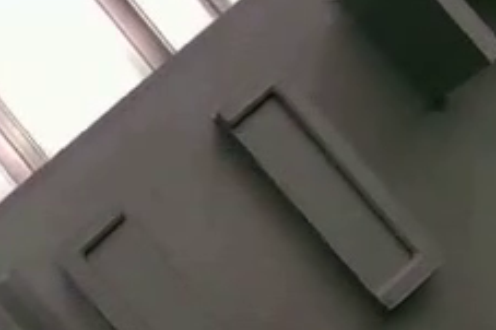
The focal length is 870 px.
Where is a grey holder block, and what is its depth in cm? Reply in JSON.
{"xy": [285, 136], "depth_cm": 19.1}
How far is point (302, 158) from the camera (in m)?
0.191
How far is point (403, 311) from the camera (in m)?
0.199
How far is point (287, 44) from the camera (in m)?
0.200
